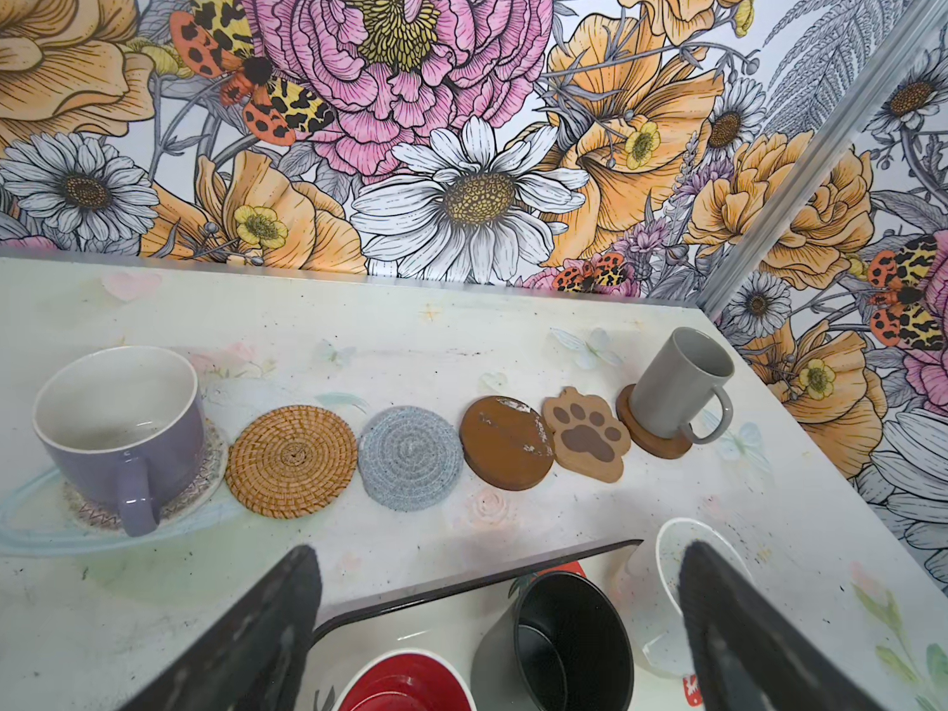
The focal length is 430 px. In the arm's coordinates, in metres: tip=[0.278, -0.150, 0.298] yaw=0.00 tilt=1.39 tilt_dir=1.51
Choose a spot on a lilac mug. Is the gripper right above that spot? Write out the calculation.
Lilac mug: pixel (120, 415)
Going straight down, the gripper lands: below the picture
Offset right in the picture ≈ -0.235 m
Offset up in the picture ≈ 0.190 m
Picture right, in the arm's axes = (cos(yaw), sin(yaw)) = (cos(0.00), sin(0.00)) = (1.000, 0.000)
Picture up, in the arm's axes = (-sin(yaw), cos(yaw)) = (0.000, 1.000)
Move = offset right · picture right + offset up · picture up = -0.235 · (1.000, 0.000) + 0.190 · (0.000, 1.000) = (-0.235, 0.190) m
Goal = tip + move = (0.278, -0.150) + (-0.235, 0.190) = (0.043, 0.040) m
Length of the move = √((-0.235)² + 0.190²) = 0.302 m
Lined up (within 0.02 m)? 0.302 ≥ 0.02, so no
